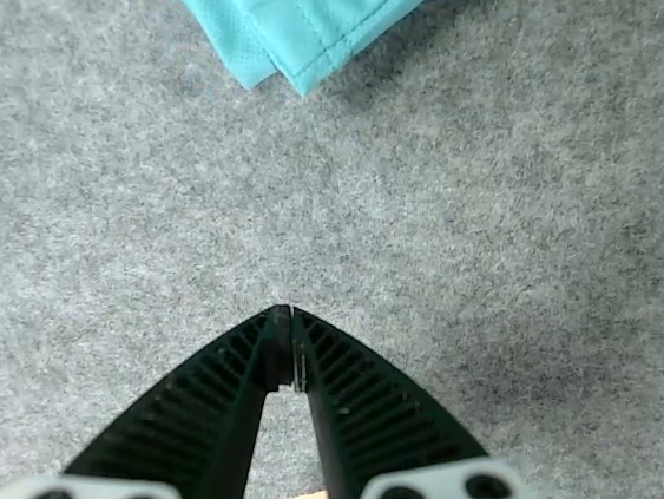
The z-distance from the camera to the surface at [449, 132] is 17.3 centimetres.
The surface at [453, 488] is at a depth of 7.4 centimetres.
The camera's distance to the surface at [549, 106] is greater than its distance to the surface at [461, 467] by 9.3 centimetres.
Measured from the camera, the surface at [411, 431] is 9.0 centimetres away.
Along the camera's viewing axis, the surface at [445, 435] is 8.9 centimetres out.
The surface at [445, 435] and the surface at [411, 431] sit about 0.5 centimetres from each other.
Measured from the camera, the surface at [341, 227] is 18.4 centimetres away.
